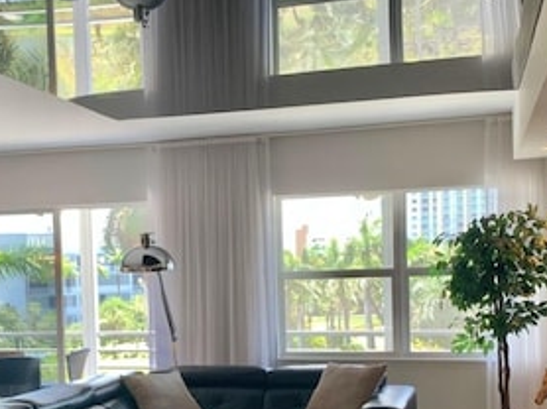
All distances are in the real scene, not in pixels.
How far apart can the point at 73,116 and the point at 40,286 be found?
7.83 feet

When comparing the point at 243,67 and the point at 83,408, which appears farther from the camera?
the point at 243,67

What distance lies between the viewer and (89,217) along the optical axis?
8160 millimetres

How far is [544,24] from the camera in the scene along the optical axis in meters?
3.44

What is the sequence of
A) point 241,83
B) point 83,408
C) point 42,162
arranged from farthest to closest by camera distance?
point 42,162, point 241,83, point 83,408

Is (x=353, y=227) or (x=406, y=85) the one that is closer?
(x=406, y=85)

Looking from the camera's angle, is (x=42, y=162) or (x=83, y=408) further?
(x=42, y=162)

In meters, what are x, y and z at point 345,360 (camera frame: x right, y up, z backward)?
(0.58, -1.25, -7.27)

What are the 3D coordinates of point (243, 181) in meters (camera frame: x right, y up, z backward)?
(-0.25, 0.18, -7.36)

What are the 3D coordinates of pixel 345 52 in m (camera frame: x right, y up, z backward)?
(0.50, 1.06, -6.67)

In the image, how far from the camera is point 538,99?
13.6ft

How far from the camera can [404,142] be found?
7.20 m

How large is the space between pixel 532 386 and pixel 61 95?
13.1 feet

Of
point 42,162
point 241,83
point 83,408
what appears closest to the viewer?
point 83,408

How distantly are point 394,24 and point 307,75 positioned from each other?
742mm

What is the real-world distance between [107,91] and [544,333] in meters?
3.68

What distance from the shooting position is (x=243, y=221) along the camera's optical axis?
7343mm

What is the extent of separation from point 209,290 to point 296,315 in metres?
0.74

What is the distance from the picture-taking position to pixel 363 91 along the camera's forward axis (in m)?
6.22

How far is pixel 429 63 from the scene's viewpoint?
6180 millimetres

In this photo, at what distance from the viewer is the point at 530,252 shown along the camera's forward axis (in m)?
5.99

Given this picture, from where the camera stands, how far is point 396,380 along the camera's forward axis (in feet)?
23.3

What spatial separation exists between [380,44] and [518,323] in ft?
7.13
